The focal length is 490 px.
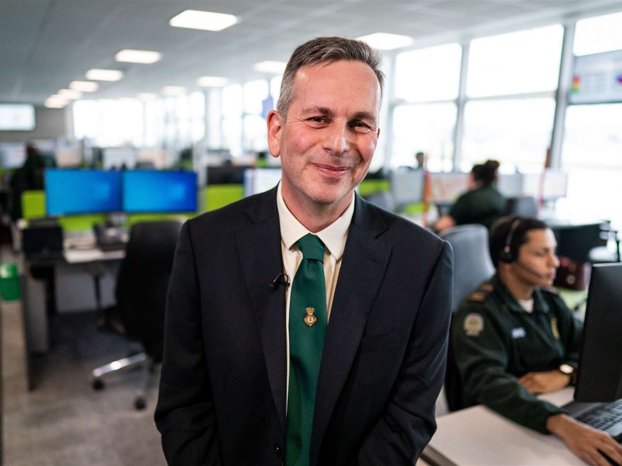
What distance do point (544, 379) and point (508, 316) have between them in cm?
22

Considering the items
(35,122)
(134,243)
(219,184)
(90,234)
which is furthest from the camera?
(35,122)

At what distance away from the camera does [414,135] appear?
8164 millimetres

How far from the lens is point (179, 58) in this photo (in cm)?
819

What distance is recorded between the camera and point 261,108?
4.05 meters

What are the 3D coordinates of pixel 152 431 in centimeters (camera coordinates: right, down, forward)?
(-82, 103, 256)

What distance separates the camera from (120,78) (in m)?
10.8

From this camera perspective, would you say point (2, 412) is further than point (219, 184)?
No

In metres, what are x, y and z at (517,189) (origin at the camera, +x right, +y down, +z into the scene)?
(2.13, -0.45, 5.11)

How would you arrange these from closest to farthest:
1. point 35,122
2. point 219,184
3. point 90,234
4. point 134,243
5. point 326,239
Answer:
point 326,239, point 134,243, point 90,234, point 219,184, point 35,122

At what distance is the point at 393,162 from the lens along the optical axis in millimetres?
8647

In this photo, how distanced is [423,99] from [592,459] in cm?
717

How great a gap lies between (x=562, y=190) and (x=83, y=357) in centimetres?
462

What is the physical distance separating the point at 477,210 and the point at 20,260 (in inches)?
128

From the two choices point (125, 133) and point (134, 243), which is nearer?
point (134, 243)

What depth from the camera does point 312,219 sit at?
3.30 ft

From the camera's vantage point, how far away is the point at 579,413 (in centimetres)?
143

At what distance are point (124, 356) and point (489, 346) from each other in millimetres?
2699

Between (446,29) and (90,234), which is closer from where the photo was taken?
(90,234)

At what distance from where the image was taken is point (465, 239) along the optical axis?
215cm

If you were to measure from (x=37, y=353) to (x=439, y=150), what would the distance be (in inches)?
238

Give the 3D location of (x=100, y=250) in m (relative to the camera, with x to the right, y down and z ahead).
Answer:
(-1.44, 0.12, 3.38)

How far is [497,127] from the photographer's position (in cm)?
666
